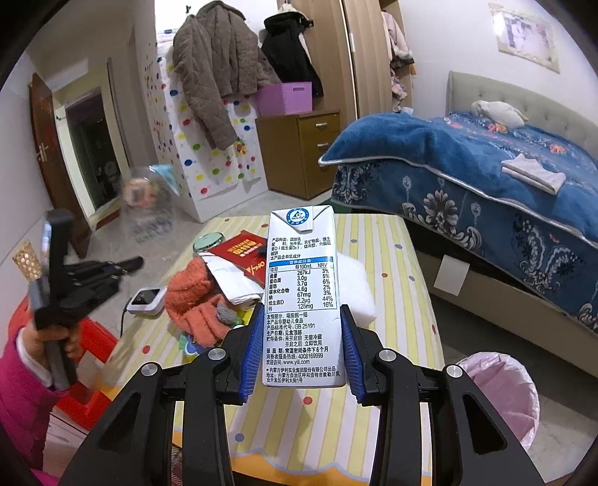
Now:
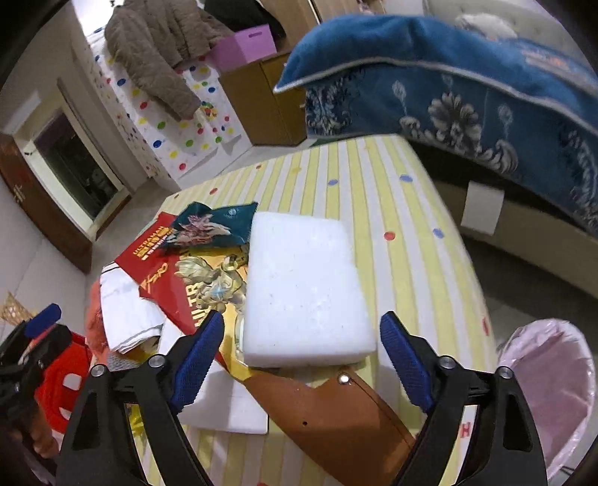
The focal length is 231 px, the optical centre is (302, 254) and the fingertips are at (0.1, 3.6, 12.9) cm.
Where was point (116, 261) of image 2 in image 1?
[209, 251]
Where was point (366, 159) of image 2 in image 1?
[376, 230]
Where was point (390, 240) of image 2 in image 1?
[384, 277]
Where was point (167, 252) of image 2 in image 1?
[262, 256]
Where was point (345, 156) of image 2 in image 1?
[362, 225]
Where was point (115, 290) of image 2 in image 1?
[223, 268]
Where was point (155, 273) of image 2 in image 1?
[256, 265]
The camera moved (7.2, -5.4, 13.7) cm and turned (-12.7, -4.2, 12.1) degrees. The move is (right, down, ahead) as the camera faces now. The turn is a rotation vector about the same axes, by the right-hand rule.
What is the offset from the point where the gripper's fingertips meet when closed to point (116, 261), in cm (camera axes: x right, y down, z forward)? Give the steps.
Same point in image 1: (209, 251)
Lens distortion: too large to triangulate
Depth by eye: about 17.3 cm
Right of the camera: about -18.3 cm
Down from the camera: about 0.7 cm
Offset = (right, down, depth) - fingertips = (-18.3, 0.7, 17.3) - (0.1, 3.6, 12.9) = (-18.4, -2.9, 4.4) cm
Is that point where the fingertips would close? no
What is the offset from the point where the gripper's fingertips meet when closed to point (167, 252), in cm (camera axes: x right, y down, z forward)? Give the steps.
Same point in image 1: (262, 256)
Lens distortion: too large to triangulate
Depth by eye: about 16.3 cm
Right of the camera: about -10.8 cm
Down from the camera: about -0.1 cm
Offset = (right, down, depth) - fingertips = (-10.8, -0.1, 16.3) - (0.1, 3.6, 12.9) = (-10.9, -3.7, 3.4) cm
Is that point where the fingertips would close? no
